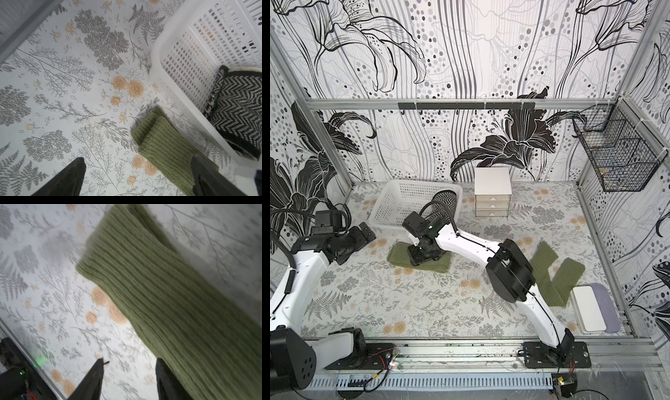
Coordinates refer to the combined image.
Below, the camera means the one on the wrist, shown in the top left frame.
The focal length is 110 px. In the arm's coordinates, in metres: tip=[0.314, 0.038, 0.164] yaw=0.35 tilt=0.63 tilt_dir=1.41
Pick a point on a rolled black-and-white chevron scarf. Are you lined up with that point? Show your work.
Rolled black-and-white chevron scarf: pixel (242, 108)
Spot straight below the gripper: (112, 127)
Error right in the image ≈ 0.291 m
Error up in the image ≈ 0.040 m
Image right, in the arm's axes = (cos(yaw), sin(yaw)) = (cos(0.35), sin(0.35)) = (0.939, 0.343)
Image up, in the arm's axes = (-sin(yaw), cos(yaw)) = (-0.343, 0.939)
Move = error right × image right + error up × image up = 0.291 × (0.939, 0.343) + 0.040 × (-0.343, 0.939) = (0.260, 0.137) m
Goal = tip + move = (0.314, 0.038) + (0.260, 0.137) = (0.574, 0.175) m
Length of the move = √(0.260² + 0.137²) = 0.294 m
Lined up (within 0.02 m)? 0.294 ≥ 0.02, so no
